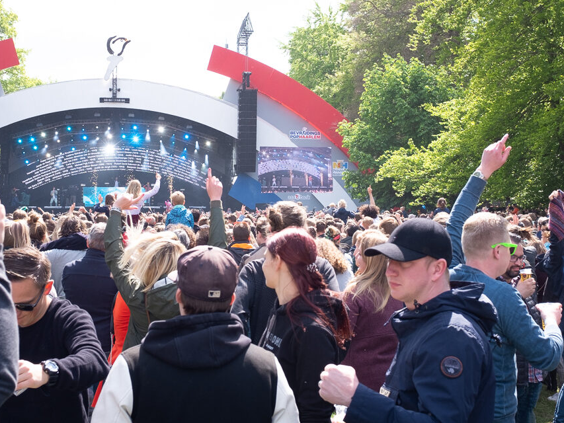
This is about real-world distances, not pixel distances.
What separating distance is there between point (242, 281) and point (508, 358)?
62.8 inches

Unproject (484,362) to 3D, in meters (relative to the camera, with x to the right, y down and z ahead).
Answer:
(0.71, 0.53, 2.12)

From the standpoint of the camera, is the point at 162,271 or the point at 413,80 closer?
the point at 162,271

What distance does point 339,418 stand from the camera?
248 cm

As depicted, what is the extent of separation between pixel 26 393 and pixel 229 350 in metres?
1.15

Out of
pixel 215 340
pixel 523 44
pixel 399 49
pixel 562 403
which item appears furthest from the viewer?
pixel 399 49

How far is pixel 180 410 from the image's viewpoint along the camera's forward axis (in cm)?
202

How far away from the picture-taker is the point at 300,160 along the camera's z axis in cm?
2797

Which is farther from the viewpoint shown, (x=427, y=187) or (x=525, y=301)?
(x=427, y=187)

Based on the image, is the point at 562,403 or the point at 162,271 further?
the point at 562,403

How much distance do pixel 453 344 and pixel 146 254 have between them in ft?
7.38

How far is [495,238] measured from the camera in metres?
3.01

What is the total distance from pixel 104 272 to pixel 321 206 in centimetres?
2451

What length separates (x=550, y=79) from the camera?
17.5 m

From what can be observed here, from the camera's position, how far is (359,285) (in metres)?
3.43

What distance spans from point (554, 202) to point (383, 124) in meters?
22.1

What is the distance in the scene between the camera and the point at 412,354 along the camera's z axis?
213 centimetres

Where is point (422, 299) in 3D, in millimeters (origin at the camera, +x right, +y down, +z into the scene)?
(544, 341, 2317)

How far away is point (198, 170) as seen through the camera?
28.6 m

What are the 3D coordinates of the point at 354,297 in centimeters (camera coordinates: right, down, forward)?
(41, 49, 337)

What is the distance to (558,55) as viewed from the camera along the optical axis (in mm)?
17409

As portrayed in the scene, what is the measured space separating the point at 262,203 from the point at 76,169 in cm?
899

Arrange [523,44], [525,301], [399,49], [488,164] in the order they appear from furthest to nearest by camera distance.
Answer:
[399,49] > [523,44] > [525,301] > [488,164]
